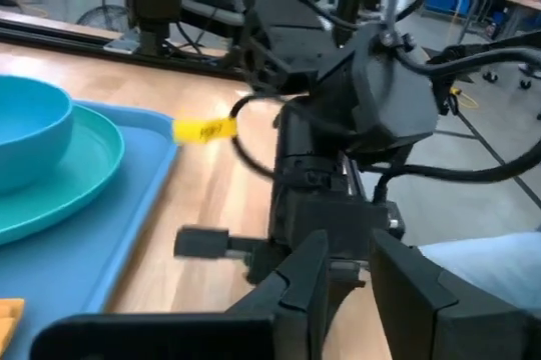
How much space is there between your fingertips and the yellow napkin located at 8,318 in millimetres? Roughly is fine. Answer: Approximately 266 mm
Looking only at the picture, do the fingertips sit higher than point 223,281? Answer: Yes
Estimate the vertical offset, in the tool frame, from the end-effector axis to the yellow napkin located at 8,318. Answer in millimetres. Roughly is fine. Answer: Down by 111 mm
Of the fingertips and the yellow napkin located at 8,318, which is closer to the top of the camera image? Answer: The fingertips
